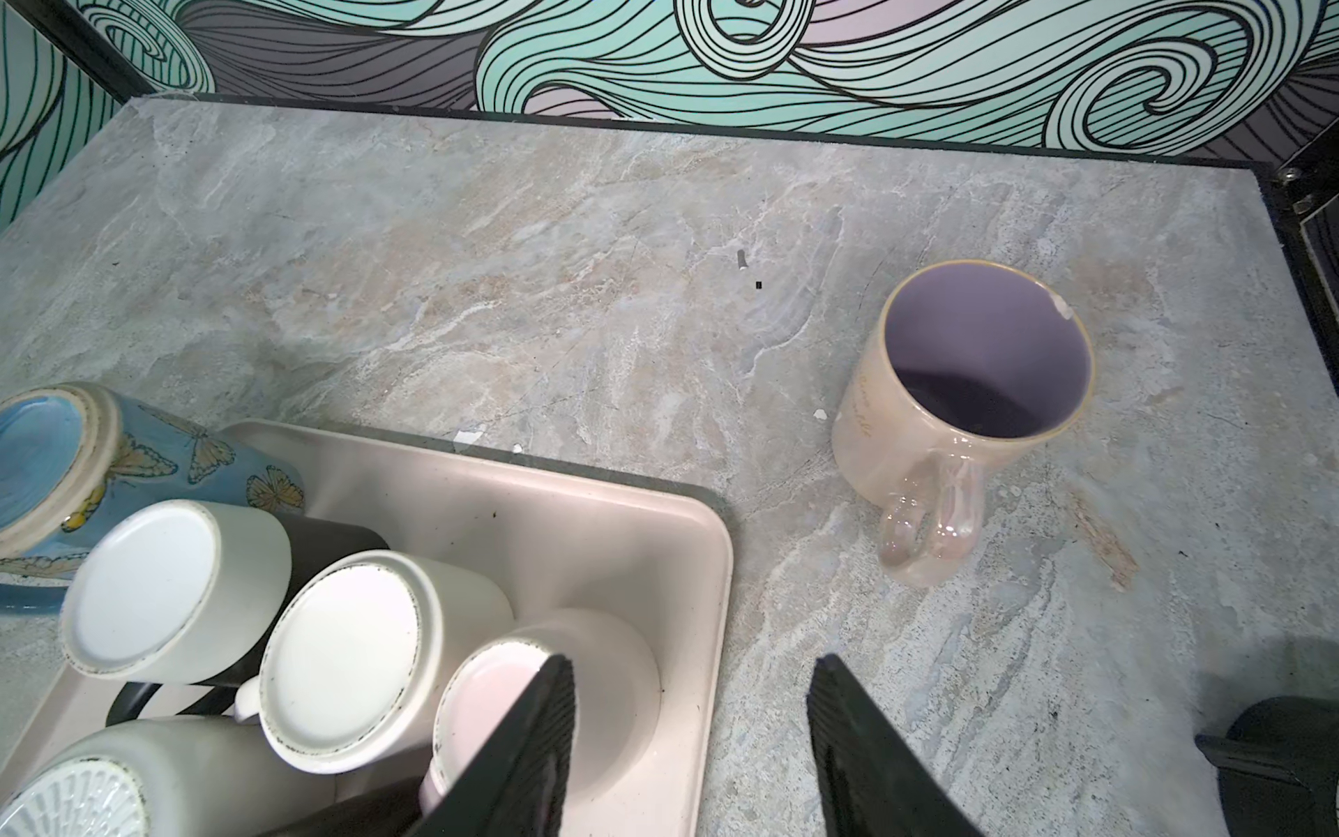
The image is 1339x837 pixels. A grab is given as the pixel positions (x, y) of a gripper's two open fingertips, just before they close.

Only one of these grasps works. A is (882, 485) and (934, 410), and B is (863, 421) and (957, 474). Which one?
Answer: A

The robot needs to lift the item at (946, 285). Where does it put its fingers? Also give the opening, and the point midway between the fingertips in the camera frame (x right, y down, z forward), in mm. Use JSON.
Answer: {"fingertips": [[844, 363], [1027, 480]], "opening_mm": 90, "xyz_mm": [111, 3, 218]}

